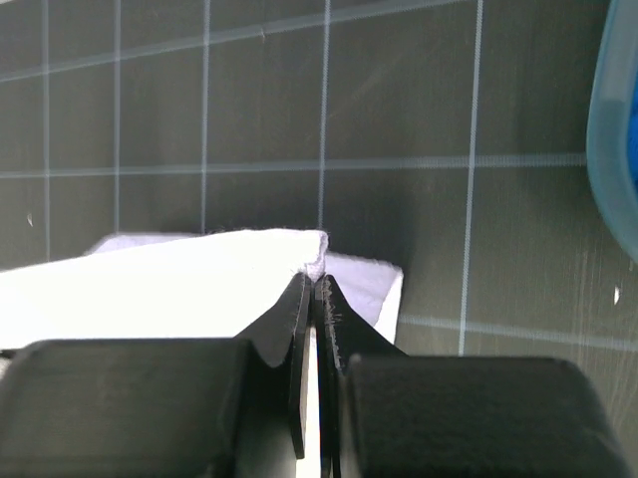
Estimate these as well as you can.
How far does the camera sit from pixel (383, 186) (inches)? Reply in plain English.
The depth at pixel (383, 186) is 10.8 inches.
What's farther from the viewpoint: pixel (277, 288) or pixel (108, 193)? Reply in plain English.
Between pixel (108, 193) and pixel (277, 288), the one that lies farther from the camera is pixel (108, 193).
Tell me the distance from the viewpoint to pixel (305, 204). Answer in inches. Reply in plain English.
Pixel (305, 204) is at a depth of 11.7 inches.
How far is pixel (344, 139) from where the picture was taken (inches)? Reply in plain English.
The distance from the camera to pixel (344, 139) comes out to 11.2 inches.
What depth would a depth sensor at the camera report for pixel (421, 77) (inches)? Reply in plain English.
Along the camera's viewing axis, pixel (421, 77) is 10.3 inches out.
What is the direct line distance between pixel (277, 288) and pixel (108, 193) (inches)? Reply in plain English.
Between pixel (277, 288) and pixel (108, 193), the distance is 11.8 inches.
